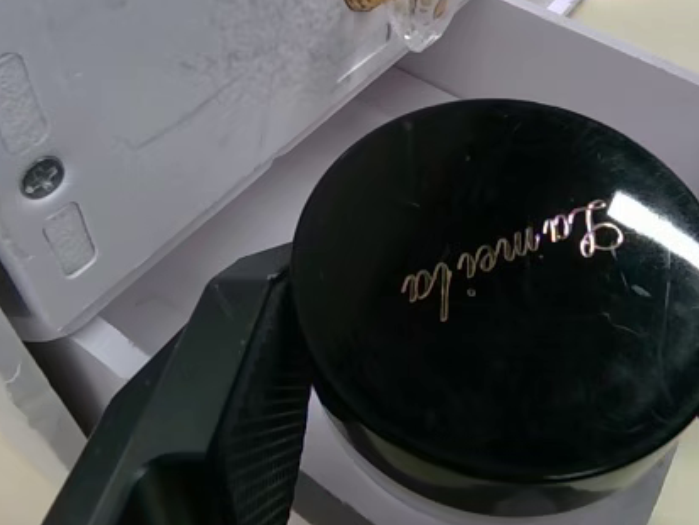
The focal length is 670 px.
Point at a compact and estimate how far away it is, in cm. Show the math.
Position in the image: (511, 276)
Endpoints: (462, 103), (571, 508)
Span in the image = √((571 - 462)² + (508 - 103)²) = 419 px
Real span ≈ 4.9 cm
Depth = focal length · real span / span in the image = 670 · 4.9 / 419 = 7.8 cm
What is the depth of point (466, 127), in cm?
8.6
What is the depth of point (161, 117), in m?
0.09
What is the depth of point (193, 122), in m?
0.10
